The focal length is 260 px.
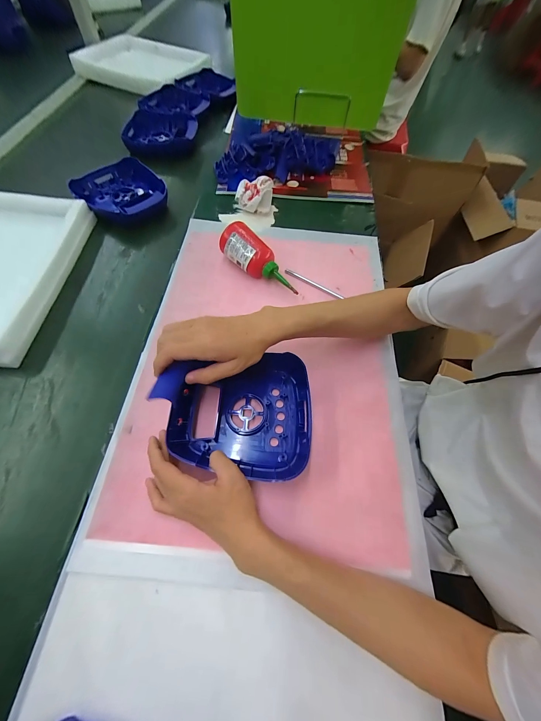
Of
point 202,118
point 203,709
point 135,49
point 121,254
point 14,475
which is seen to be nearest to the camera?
point 203,709

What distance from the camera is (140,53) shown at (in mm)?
875

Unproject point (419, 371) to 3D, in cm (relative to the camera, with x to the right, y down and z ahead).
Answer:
(63.0, 4.6, 110.5)

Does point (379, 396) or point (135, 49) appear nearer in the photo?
point (379, 396)

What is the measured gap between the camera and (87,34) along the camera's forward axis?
86.0 cm

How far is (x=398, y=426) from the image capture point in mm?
363

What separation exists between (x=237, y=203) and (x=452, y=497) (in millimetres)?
666

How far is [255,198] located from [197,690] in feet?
2.320

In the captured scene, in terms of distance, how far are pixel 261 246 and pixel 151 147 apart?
0.475 meters

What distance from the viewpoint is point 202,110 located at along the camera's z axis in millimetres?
697

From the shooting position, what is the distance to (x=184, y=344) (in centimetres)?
28.5

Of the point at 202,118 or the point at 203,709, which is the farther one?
the point at 202,118

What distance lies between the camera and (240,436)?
35.0cm

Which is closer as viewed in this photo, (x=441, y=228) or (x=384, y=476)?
(x=384, y=476)

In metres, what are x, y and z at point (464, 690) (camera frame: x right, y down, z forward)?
(0.156, 0.265, 0.210)

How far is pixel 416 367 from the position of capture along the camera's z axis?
3.633ft

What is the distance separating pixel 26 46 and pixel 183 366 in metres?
1.513

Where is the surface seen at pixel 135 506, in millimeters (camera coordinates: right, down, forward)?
(-161, 175, 312)

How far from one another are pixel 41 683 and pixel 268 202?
0.733 meters

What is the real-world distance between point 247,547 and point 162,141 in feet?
2.891

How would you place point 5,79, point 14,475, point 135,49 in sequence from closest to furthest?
point 14,475 < point 135,49 < point 5,79

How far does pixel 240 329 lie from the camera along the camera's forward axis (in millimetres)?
305

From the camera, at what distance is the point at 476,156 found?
1275 millimetres
